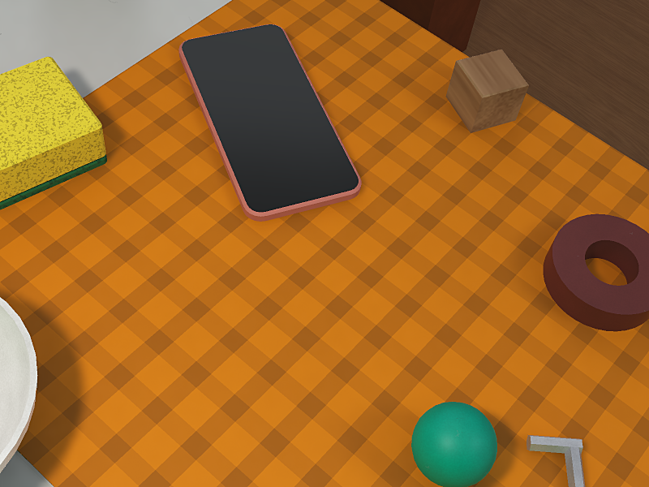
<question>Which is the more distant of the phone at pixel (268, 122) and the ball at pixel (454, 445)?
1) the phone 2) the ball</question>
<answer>1</answer>
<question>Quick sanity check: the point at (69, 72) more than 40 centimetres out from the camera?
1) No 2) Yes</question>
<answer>2</answer>
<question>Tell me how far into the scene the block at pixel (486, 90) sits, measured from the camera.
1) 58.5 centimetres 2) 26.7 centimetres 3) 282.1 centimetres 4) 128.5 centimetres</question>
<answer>1</answer>
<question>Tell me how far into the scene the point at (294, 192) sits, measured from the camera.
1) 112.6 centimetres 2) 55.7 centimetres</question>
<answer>2</answer>
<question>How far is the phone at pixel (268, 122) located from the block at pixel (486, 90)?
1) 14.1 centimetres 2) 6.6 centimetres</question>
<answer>1</answer>
